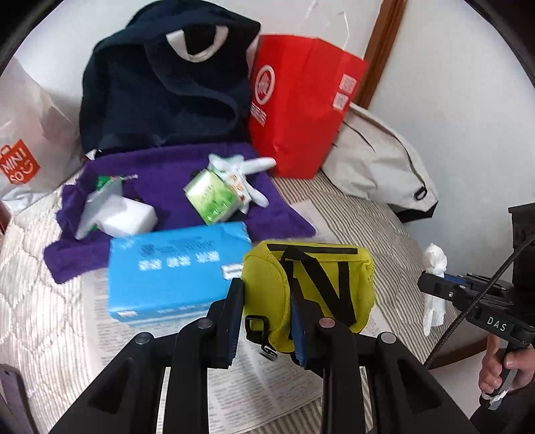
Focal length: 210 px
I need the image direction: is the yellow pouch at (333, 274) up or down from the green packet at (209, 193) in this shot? down
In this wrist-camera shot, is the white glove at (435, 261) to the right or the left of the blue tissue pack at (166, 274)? right
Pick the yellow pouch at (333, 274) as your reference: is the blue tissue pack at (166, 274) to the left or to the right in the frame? left
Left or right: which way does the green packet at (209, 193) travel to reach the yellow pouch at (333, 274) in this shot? right
